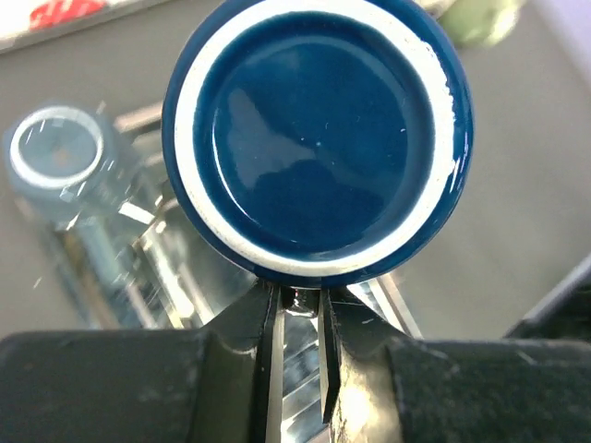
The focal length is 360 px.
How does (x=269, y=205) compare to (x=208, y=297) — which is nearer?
(x=269, y=205)

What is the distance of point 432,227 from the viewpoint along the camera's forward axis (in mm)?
92

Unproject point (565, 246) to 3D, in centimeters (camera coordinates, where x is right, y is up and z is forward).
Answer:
(31.7, -3.0, 42.6)

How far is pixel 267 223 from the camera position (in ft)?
0.321

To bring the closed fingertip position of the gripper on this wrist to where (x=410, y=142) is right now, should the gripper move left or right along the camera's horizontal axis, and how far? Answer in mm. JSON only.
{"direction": "right", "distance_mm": 27}

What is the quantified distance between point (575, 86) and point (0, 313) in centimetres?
68.7

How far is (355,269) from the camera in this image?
9.6 cm

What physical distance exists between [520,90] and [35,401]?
1.816 ft

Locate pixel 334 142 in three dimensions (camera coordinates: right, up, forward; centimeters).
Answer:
(0.9, 2.1, 9.3)

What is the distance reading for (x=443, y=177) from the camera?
0.088 metres

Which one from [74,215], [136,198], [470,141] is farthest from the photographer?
[136,198]

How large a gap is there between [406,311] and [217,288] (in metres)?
0.185

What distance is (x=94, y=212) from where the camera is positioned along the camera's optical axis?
22.3cm

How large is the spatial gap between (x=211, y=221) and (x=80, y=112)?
0.169 meters

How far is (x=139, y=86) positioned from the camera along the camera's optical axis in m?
0.335

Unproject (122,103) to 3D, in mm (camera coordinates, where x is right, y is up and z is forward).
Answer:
(-163, 108, 328)

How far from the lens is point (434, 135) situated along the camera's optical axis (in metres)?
0.086

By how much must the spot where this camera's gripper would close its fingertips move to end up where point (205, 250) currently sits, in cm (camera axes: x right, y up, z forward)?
(-8.5, -0.6, 17.2)

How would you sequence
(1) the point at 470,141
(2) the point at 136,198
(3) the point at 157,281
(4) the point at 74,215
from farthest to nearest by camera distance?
1. (3) the point at 157,281
2. (2) the point at 136,198
3. (4) the point at 74,215
4. (1) the point at 470,141

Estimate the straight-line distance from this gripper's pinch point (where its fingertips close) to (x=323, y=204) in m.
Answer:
0.059

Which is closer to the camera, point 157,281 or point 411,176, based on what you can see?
point 411,176

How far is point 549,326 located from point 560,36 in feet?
1.296

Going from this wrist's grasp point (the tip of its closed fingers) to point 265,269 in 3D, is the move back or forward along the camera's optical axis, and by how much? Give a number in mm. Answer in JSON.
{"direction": "back", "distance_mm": 51}

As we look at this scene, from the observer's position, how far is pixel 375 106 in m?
0.090

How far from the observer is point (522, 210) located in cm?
42.0

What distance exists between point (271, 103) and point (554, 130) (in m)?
0.502

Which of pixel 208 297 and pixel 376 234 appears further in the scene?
pixel 208 297
